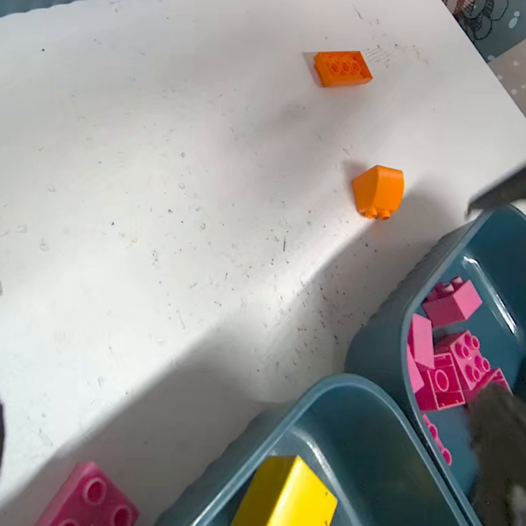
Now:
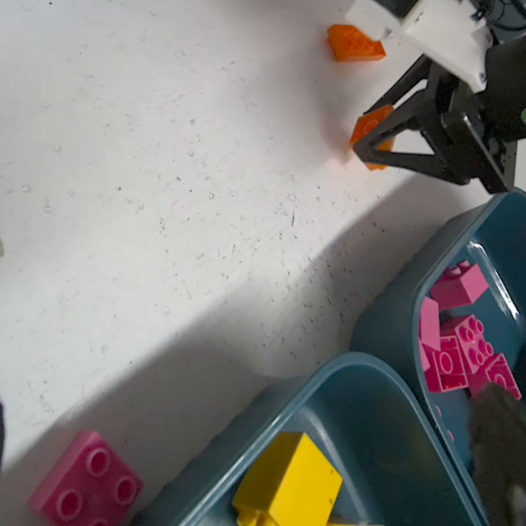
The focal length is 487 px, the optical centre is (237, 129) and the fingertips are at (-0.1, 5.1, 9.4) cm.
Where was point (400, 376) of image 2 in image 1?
[390, 396]
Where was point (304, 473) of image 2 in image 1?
[298, 495]
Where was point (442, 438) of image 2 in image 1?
[435, 457]
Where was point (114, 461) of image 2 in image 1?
[110, 490]
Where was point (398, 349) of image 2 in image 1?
[390, 368]
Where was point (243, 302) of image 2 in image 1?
[237, 329]
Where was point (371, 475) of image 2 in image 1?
[368, 496]
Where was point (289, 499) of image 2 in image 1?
[284, 522]
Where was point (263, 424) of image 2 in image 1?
[252, 448]
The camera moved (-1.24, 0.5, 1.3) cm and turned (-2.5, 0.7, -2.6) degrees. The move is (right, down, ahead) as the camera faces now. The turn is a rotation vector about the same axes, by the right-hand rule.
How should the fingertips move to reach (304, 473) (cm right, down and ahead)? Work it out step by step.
Match in image 1: (298, 495)
Lens distortion: small, but non-square pixels can throw off triangulation
Estimated depth ≈ 23.8 cm
Right of the camera ≈ 3.3 cm
Down from the camera ≈ 15.8 cm
Offset = (right, down, depth) - fingertips = (3.3, 15.8, 23.8) - (-0.1, 5.1, 9.4) = (3.4, 10.7, 14.4) cm
Is that point where the fingertips would close? no
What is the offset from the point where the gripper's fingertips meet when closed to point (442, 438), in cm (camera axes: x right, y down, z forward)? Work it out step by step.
Match in image 1: (435, 457)
Lens distortion: small
With the camera's turn undone = (435, 457) rotated by (2.5, -0.7, 2.6) degrees = (409, 434)
Parallax in x = 409 - 442 = -33 px
Pixels from centre = 409 - 237 = 172 px
Depth = (focal length · move right - pixels from centre · move ahead) / parallax = (487 · (-1.24) - 172 · 1.3) / (-33) = (-603.88 - 223.6) / (-33) = -827.48 / (-33) = 25.1 cm
Right of the camera ≈ 10.7 cm
Down from the camera ≈ 14.9 cm
Offset = (right, down, depth) - fingertips = (10.7, 14.9, 25.1) - (-0.1, 5.1, 9.4) = (10.8, 9.8, 15.7) cm
Is that point where the fingertips would close? no
